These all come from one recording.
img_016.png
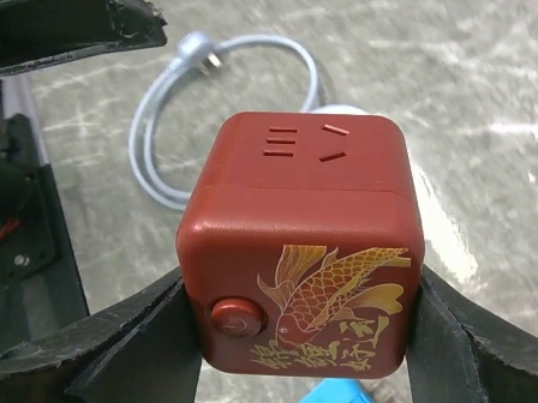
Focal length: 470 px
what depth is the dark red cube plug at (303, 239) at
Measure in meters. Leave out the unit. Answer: 0.102
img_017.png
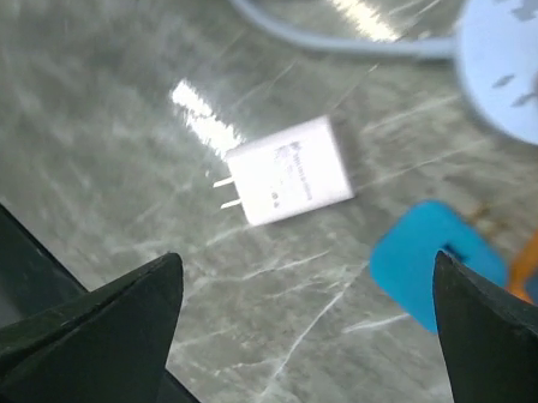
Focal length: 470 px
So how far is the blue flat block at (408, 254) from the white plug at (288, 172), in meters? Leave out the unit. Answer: 0.078
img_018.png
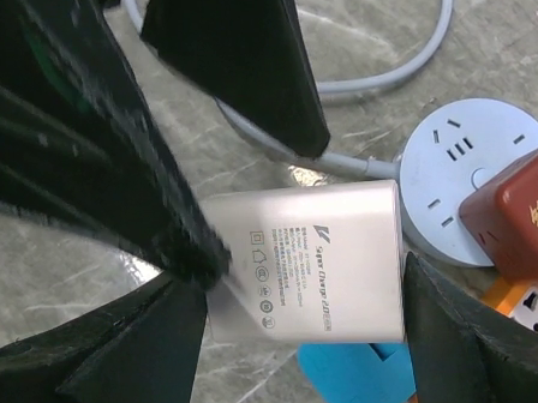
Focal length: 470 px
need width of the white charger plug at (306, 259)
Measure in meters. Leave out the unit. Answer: 0.049
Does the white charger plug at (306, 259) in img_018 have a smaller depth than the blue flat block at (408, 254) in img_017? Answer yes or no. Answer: yes
